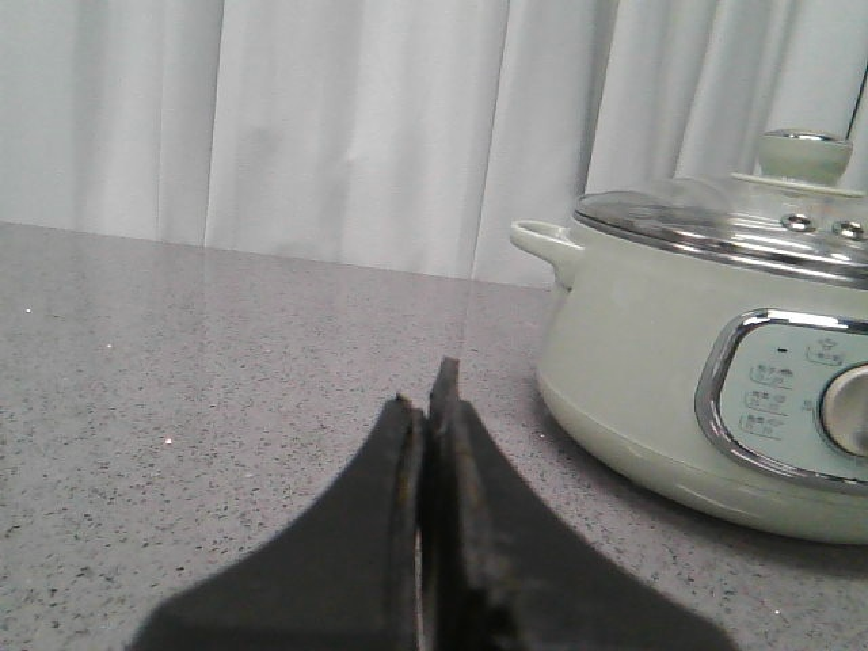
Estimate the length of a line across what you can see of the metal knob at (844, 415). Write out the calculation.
Actual size ≈ 3.2 cm
Edges: (844, 372), (844, 449)
Apparent size = 449 − 372 = 77 px
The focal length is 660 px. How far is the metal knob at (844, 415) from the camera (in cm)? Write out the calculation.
Distance from the camera = focal length × actual size ÷ apparent size = 660 × 3.2 ÷ 77 = 27.4 cm
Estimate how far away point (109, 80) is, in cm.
72.4
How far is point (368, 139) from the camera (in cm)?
75.5
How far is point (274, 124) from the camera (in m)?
0.741
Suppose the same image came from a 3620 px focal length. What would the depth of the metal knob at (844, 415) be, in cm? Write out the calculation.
Distance from the camera = focal length × actual size ÷ apparent size = 3620 × 3.2 ÷ 77 = 150.4 cm
